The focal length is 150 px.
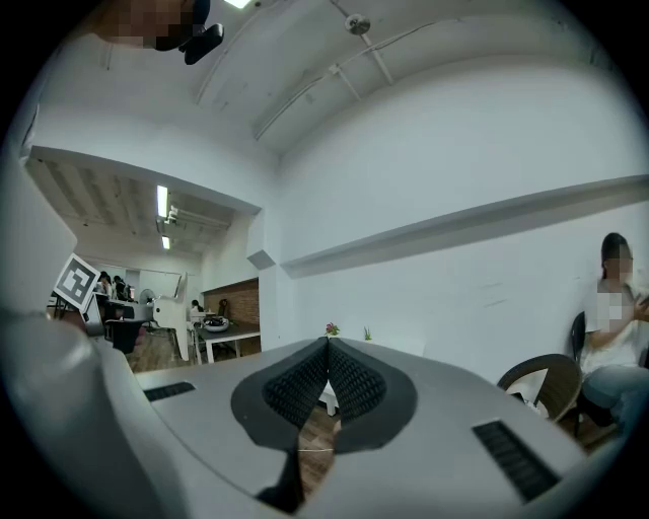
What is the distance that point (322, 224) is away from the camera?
1271 mm

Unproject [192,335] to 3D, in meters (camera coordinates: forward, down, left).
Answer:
(3.228, 2.061, 3.756)

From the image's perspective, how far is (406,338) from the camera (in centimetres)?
89.4

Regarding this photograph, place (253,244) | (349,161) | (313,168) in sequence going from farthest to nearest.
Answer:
(253,244)
(313,168)
(349,161)

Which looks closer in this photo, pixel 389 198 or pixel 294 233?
pixel 389 198

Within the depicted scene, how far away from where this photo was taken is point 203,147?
3.830 ft

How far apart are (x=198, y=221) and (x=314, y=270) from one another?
11.630ft

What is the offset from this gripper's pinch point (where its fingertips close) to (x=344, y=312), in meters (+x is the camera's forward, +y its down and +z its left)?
(1.107, 0.366, -0.154)

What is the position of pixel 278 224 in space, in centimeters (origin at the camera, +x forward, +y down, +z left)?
(170.0, -42.8, 55.4)

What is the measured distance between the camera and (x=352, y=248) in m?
1.247

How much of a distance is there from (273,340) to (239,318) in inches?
61.49

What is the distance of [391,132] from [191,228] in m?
5.351

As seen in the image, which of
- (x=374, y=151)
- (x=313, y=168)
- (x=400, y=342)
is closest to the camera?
(x=400, y=342)

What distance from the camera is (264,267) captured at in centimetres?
172.3

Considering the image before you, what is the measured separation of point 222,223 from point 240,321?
241.8 cm

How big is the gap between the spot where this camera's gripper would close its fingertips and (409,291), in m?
1.007

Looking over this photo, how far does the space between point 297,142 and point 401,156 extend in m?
1.612

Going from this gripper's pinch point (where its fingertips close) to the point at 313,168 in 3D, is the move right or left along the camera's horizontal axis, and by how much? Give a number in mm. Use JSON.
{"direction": "left", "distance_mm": 125}

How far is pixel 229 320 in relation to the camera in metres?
2.283

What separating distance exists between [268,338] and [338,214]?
1.482 metres

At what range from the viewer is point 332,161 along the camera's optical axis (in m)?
1.323

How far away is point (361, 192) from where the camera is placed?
107.4cm

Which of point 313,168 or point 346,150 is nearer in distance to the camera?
point 346,150

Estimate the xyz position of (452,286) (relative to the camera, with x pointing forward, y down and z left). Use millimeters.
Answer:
(767, 150, -765)

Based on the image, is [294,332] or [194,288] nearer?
[294,332]

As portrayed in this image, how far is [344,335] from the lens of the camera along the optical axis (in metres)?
1.182

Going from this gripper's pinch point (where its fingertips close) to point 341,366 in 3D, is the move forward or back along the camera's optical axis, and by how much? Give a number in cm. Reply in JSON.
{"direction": "back", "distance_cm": 1.8}
